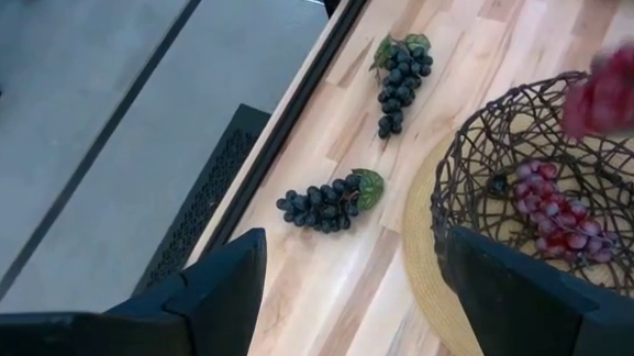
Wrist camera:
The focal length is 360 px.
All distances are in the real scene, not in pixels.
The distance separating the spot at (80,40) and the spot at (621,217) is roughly two hundred sixty-four centimetres.
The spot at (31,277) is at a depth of one hundred sixty-eight centimetres.
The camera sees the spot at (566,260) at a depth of thirty-nine centimetres.
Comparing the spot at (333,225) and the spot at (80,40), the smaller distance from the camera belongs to the spot at (333,225).
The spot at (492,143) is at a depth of forty-three centimetres.
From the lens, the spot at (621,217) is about forty-one centimetres away.
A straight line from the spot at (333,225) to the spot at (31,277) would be one hundred eighty-seven centimetres long.
